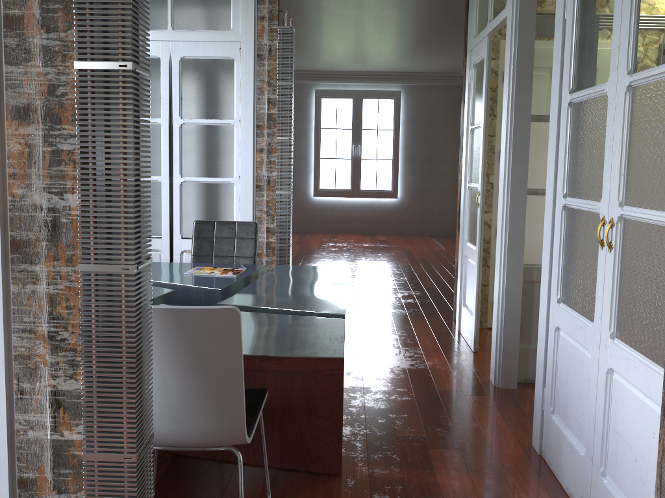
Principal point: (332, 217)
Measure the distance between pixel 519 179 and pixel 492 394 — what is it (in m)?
1.25

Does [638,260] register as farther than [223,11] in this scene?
No

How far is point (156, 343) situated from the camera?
61.5 inches

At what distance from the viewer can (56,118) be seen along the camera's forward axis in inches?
45.2

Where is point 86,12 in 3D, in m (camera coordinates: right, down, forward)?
(-0.47, -0.39, 1.10)

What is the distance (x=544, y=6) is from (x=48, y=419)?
4422mm

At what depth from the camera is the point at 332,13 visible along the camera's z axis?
21.3ft

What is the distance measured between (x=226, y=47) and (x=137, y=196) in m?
3.26

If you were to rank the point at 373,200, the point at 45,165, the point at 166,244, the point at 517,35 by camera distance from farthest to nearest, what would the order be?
the point at 373,200
the point at 166,244
the point at 517,35
the point at 45,165

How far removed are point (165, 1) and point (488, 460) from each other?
3964 millimetres

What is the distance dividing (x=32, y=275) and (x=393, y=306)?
438cm

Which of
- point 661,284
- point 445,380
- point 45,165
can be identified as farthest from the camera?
point 445,380

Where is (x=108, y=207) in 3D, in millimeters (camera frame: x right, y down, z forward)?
(-446, -18, 1145)

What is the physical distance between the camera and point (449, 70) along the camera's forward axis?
1018 cm

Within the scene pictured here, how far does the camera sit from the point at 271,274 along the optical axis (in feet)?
10.9

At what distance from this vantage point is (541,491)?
2.33 metres

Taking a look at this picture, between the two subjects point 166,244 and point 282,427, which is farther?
point 166,244

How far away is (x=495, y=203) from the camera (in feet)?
14.9

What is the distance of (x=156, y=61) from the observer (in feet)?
15.0

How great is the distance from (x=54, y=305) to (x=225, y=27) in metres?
3.77

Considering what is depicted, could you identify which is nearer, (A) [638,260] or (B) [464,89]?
(A) [638,260]

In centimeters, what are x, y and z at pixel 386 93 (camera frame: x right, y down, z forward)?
(98, -226, 1052)

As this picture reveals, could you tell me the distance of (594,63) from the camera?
2.18 m
